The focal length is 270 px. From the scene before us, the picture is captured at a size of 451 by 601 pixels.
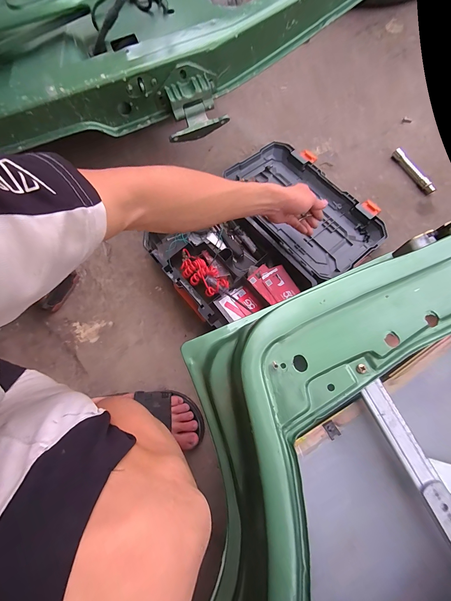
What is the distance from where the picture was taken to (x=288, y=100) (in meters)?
0.793

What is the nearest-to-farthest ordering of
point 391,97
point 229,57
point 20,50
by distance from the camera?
point 229,57, point 20,50, point 391,97

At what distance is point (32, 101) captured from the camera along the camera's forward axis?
0.464 meters

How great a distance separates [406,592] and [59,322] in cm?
74.8

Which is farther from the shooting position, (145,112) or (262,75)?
(262,75)

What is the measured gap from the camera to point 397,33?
0.894 meters

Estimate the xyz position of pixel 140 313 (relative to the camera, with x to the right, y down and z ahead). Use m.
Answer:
(-0.203, 0.032, 0.647)

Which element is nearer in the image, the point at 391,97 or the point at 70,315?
the point at 70,315

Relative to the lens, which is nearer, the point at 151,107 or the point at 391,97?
the point at 151,107

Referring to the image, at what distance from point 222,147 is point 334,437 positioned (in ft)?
2.460

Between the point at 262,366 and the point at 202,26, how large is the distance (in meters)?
0.620

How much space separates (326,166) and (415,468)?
707mm

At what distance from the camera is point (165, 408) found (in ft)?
1.785

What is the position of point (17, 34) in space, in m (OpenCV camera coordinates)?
(-0.458, -0.585, 0.594)

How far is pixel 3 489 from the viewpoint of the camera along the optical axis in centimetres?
17.7

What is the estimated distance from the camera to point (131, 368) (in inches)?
24.26

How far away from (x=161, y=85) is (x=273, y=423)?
602 millimetres

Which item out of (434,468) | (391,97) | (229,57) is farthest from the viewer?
(391,97)

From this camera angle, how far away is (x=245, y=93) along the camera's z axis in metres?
0.805

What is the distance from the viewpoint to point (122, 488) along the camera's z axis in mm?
172

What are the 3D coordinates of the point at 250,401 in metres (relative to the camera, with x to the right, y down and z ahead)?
(0.029, 0.115, 0.306)

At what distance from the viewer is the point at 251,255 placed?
65.3 cm

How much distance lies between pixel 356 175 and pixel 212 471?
79.7 centimetres
